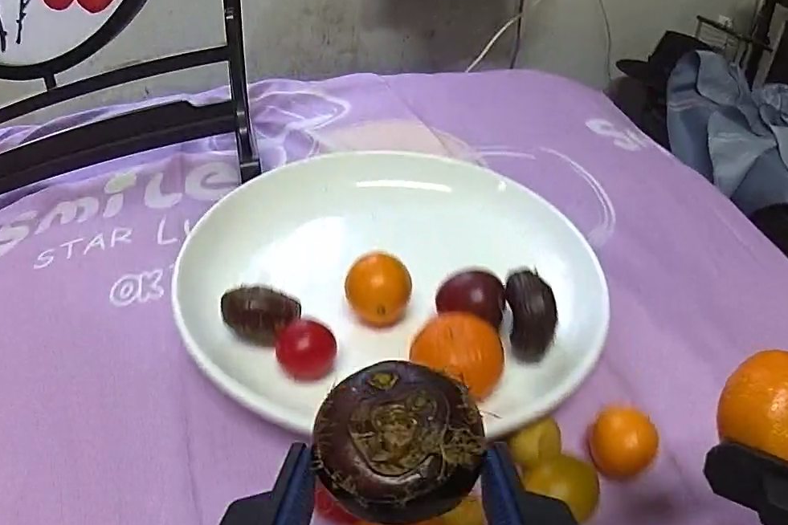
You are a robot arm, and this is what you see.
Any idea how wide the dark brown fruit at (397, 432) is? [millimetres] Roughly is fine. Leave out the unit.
39
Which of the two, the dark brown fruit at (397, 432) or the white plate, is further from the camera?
white plate
